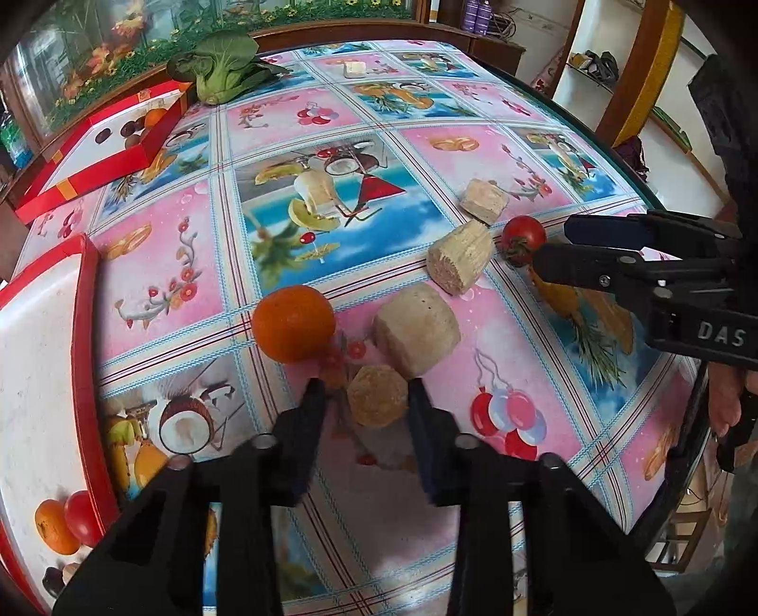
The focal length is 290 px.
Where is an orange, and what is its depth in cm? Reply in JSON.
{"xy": [293, 321], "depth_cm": 11.1}
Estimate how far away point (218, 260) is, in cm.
15.7
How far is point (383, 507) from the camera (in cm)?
10.4
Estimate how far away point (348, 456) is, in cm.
11.4
